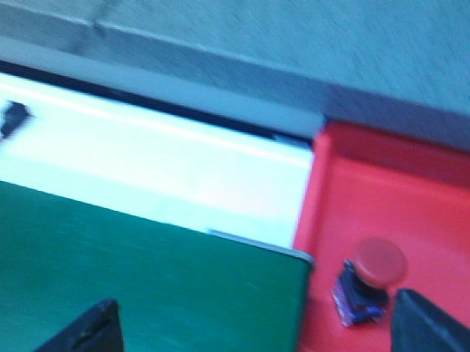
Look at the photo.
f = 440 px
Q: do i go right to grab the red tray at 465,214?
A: yes
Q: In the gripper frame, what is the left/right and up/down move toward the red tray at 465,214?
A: right by 20.3 cm and down by 9.2 cm
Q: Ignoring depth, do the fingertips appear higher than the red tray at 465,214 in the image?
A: no
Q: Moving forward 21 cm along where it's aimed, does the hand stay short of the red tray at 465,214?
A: yes
